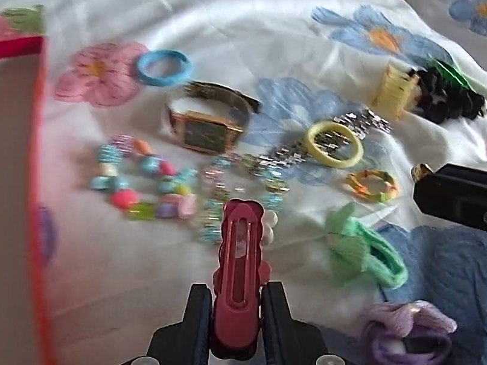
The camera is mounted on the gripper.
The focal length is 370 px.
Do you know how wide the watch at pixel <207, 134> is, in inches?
2.2
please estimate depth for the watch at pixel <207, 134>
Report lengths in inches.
8.9
